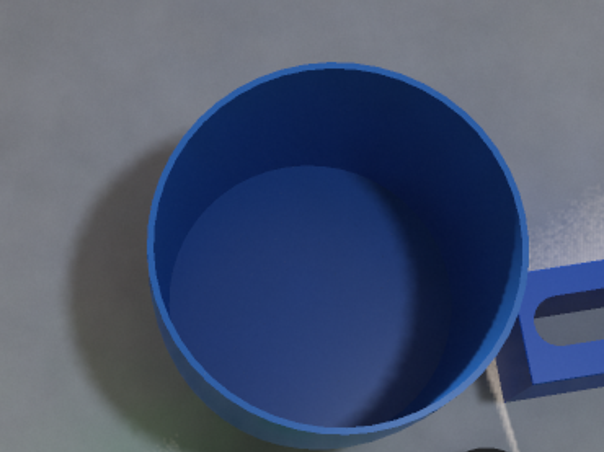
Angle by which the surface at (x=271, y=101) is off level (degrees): 89
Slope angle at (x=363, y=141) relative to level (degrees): 85
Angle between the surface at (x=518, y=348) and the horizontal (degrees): 89
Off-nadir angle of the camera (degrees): 15
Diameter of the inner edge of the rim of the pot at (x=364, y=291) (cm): 16
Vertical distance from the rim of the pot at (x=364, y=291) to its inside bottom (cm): 13
